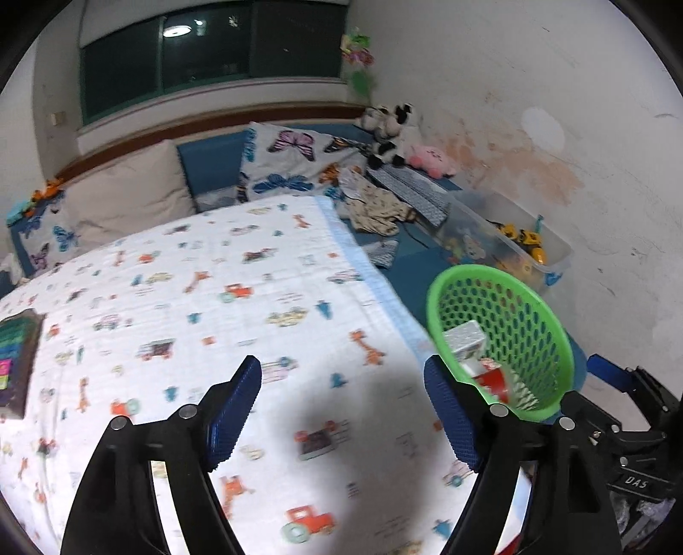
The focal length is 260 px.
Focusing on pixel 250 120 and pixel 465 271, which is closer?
pixel 465 271

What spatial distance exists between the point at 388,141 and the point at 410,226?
49.0 centimetres

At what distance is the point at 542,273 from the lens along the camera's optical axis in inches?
22.88

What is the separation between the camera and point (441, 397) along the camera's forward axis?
0.303 feet

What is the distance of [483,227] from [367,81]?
54.51 inches

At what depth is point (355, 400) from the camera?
0.24 m

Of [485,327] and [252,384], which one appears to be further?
[485,327]

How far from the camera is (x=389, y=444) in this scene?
0.21 metres

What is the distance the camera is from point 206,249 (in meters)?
0.40

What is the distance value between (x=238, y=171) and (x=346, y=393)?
3.704ft

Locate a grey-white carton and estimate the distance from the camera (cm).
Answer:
(465, 341), 38.0 cm

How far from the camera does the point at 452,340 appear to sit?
0.39 m

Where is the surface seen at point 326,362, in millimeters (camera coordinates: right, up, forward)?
(-15, -76, 272)

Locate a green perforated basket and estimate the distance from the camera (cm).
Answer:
(503, 337), 43.4 cm

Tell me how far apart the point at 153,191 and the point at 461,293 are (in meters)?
1.12

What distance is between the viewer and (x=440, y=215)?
36.57 inches

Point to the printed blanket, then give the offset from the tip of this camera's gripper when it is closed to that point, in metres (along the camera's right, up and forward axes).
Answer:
(213,299), offset (-0.169, 0.023, 0.192)

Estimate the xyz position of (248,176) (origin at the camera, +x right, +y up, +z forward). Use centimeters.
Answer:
(-40.0, 49.3, 101.9)

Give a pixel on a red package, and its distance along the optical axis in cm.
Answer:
(492, 381), 31.9 cm

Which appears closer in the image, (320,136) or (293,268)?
(293,268)

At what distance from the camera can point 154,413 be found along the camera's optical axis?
201 mm
